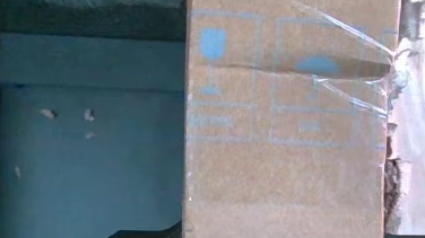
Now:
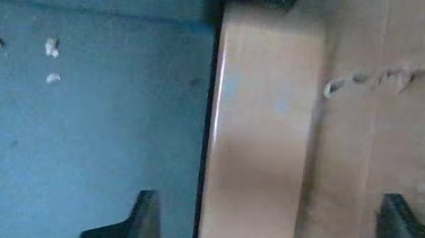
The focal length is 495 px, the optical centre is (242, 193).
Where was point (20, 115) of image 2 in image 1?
[69, 162]
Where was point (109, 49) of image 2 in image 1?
[127, 112]
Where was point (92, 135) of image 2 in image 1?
[118, 172]
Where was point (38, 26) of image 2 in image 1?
[80, 102]
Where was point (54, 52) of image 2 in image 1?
[91, 118]
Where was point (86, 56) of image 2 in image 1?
[112, 119]
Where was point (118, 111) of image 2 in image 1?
[135, 154]
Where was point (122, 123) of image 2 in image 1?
[139, 162]
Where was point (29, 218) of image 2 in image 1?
[77, 234]
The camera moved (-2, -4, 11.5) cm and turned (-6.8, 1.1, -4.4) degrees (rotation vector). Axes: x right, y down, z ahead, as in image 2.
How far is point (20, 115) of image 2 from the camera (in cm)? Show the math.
Same point in image 1: (69, 162)
Lens distortion: small
With the camera's turn undone = (69, 162) rotated by (6.8, -1.1, 4.4) degrees = (61, 88)
Disparity in x = 61 - 20 = 41 px
Pixels from centre = 61 - 242 = -181 px
Depth = (focal length · move right - pixels from centre · move ahead) / disparity = (495 · (-2) - (-181) · 11.5) / 41 = (-990 - (-2081.5)) / 41 = 1091.5 / 41 = 26.6 cm
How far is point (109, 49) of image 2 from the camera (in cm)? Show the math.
Same point in image 1: (127, 112)
Lens distortion: small
With the camera's turn undone = (127, 112) rotated by (6.8, -1.1, 4.4) degrees = (123, 40)
Disparity in x = 123 - 109 = 14 px
Pixels from centre = 123 - 242 = -119 px
Depth = (focal length · move right - pixels from centre · move ahead) / disparity = (495 · (-2) - (-119) · 11.5) / 14 = (-990 - (-1368.5)) / 14 = 378.5 / 14 = 27.0 cm
